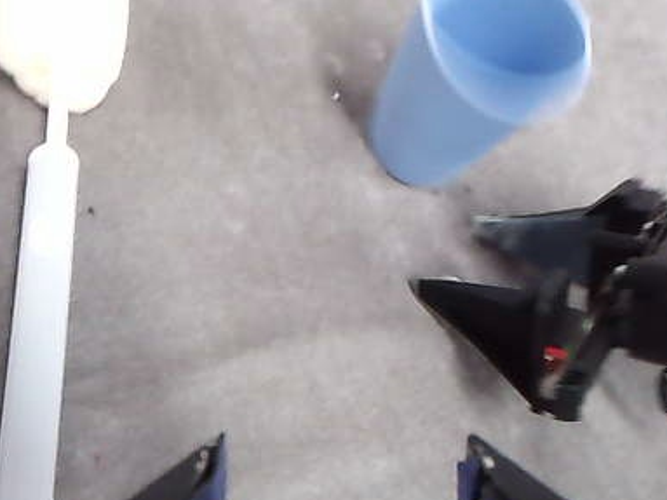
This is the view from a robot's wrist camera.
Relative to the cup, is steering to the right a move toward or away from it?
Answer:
toward
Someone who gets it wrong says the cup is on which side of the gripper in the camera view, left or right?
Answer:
left
